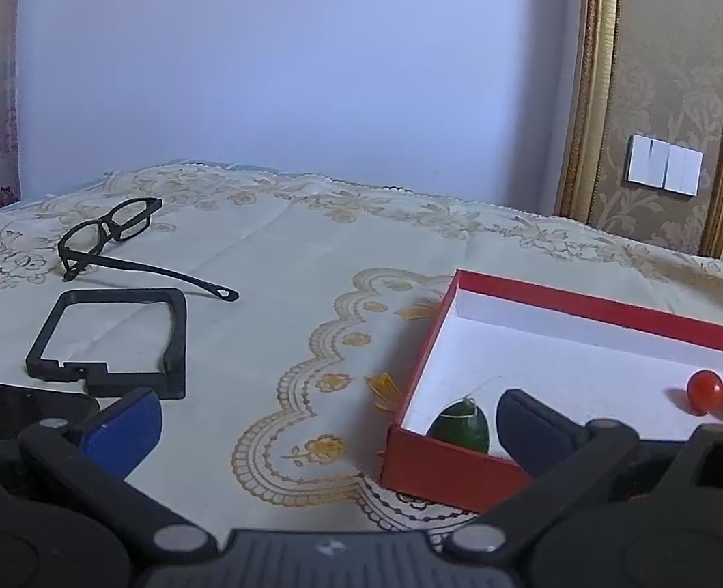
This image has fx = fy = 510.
<question>Let me know the depth of the dark phone near (11, 408).</question>
<answer>About 7.7 inches.</answer>
<question>So how far away from us is the box near (455, 469) in this picture?</question>
<answer>About 7.3 inches.</answer>
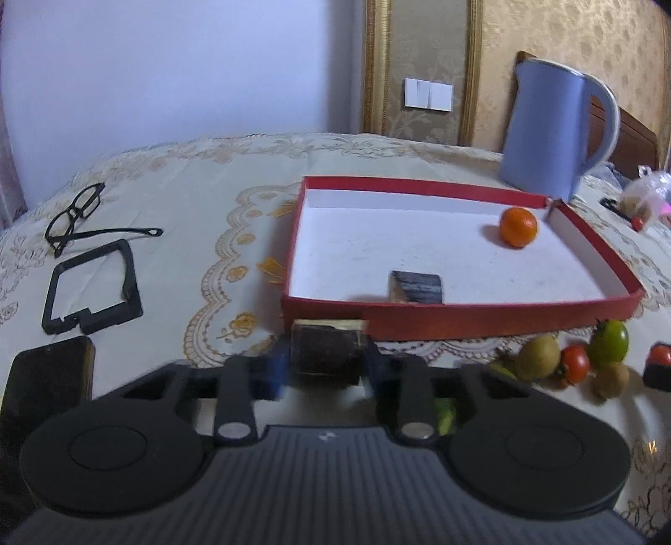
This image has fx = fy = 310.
<question>Let me know the depth of the red box near (461, 321).</question>
<answer>About 6.6 inches.</answer>
<question>So how far away from us is the surface at (532, 253) in this picture?</question>
<answer>About 10.6 inches.</answer>
